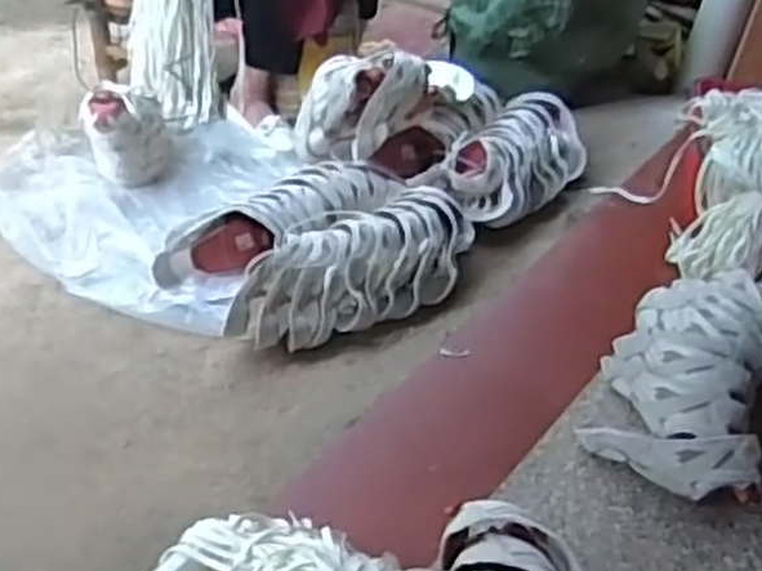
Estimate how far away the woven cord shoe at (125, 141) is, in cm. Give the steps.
Edge pixels: (125, 85), (126, 187)
Real size parallel to the image plane ≈ 20.2 cm
Size in the image = √((126 - 125)² + (187 - 85)²) = 102 px
Focal length ≈ 910 px
Depth = focal length · real size / size in the image = 910 · 20.2 / 102 = 180.2 cm
